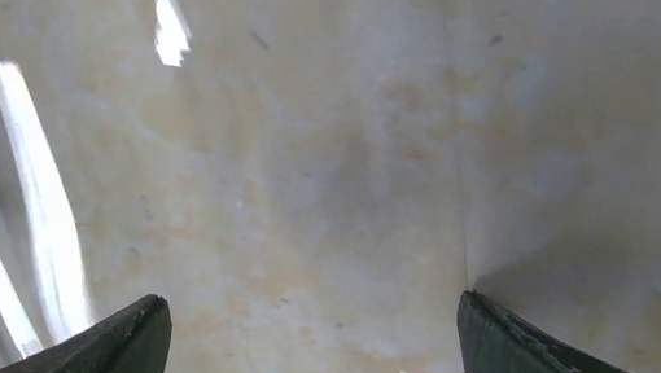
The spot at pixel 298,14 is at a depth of 15.0 cm.
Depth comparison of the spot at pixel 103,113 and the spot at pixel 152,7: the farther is the spot at pixel 103,113.
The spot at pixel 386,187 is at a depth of 15.2 cm.
